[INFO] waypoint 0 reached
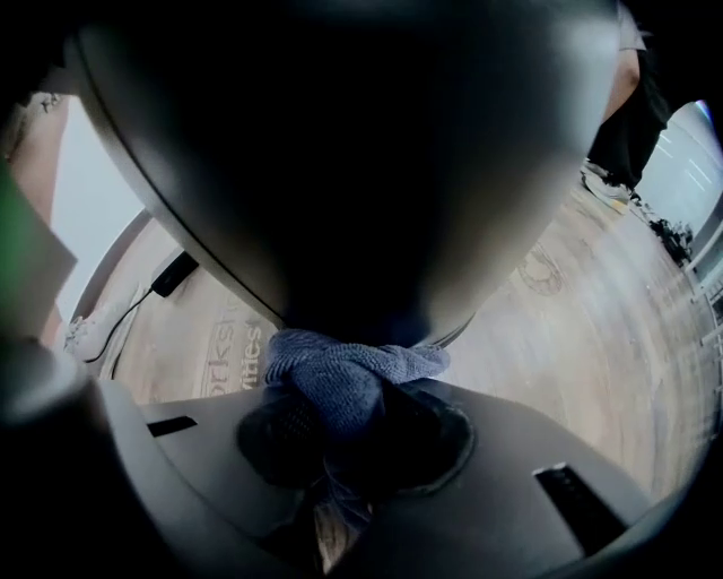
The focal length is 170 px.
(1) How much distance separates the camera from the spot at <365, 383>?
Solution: 7.1 centimetres
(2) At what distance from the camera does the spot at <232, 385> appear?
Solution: 11.1 centimetres
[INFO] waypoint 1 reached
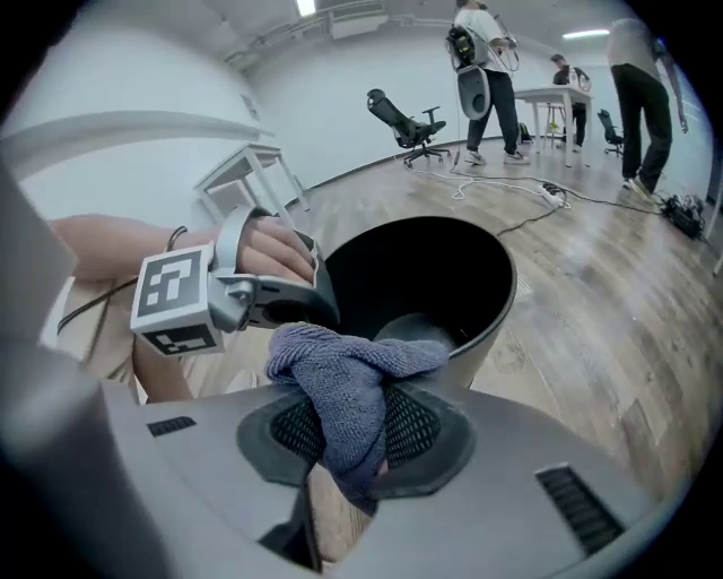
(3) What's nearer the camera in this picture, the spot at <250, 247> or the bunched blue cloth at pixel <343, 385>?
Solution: the bunched blue cloth at pixel <343, 385>
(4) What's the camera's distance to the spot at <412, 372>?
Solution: 7.9 centimetres
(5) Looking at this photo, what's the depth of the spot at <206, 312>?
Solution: 9.8 centimetres
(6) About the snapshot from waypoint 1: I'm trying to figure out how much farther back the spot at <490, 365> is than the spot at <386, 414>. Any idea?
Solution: 18.3 centimetres
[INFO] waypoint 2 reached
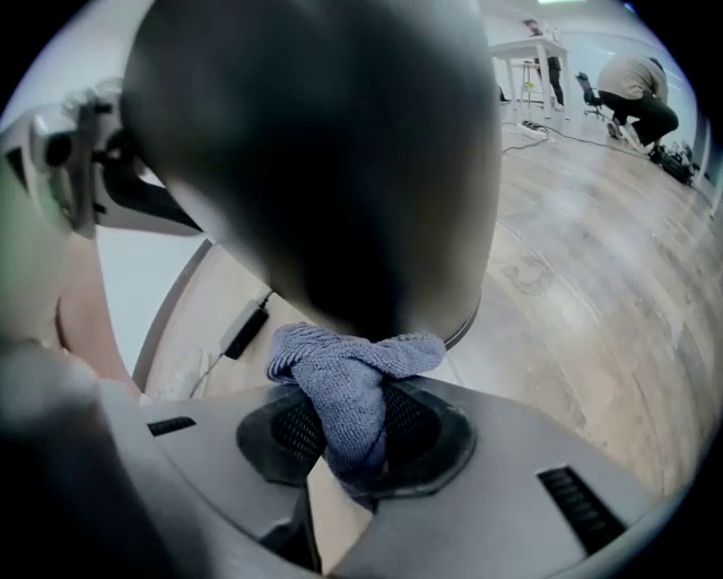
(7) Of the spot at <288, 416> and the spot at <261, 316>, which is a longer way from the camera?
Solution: the spot at <261, 316>
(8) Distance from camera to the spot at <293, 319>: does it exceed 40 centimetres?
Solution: no
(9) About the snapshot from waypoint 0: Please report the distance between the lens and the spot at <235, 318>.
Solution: 14.7 centimetres
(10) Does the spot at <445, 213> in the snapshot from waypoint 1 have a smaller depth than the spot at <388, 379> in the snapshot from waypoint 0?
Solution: no
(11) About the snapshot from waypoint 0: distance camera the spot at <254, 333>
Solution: 13.7 centimetres
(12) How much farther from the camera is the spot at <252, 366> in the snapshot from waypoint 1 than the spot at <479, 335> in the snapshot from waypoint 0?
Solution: 35.1 centimetres
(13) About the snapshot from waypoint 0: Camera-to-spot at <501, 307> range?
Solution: 12.1 centimetres
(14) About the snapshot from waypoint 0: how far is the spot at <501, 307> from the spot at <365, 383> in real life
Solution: 13.0 centimetres
